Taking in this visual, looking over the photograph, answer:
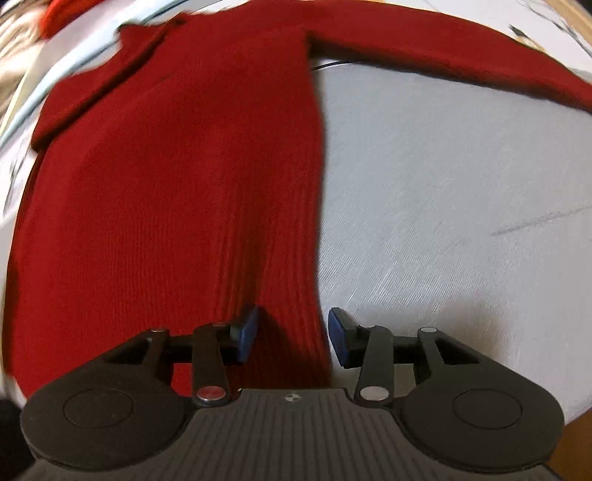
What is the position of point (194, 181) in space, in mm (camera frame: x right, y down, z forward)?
(-63, -42, 165)

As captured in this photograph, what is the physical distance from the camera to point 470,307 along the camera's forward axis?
5.65 inches

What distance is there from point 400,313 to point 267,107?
6.34 inches

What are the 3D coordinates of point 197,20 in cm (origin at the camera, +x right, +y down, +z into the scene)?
(-14.6, -34.7, 29.7)

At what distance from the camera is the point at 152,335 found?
8.0 centimetres

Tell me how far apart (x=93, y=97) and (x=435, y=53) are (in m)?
0.447

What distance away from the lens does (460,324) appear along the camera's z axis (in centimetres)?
14.2

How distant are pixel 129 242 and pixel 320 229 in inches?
4.97

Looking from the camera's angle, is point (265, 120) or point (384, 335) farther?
point (265, 120)

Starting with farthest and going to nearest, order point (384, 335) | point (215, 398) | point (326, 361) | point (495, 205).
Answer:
point (495, 205)
point (326, 361)
point (384, 335)
point (215, 398)

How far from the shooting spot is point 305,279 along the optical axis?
14.6cm

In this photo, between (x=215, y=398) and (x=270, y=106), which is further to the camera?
(x=270, y=106)

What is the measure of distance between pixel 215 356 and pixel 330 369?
7.8 cm

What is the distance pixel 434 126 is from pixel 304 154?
0.114 m

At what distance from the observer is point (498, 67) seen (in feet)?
0.584

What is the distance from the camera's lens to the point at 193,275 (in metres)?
0.146

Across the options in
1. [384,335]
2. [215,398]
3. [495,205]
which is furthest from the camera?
[495,205]

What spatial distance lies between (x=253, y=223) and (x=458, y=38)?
30.5 cm

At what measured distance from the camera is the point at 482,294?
144 mm

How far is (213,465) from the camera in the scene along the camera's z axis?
1.38 inches

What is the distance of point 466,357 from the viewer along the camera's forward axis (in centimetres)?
6.6

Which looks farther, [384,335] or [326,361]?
[326,361]

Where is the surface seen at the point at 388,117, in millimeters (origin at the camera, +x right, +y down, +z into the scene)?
(76, -104, 195)
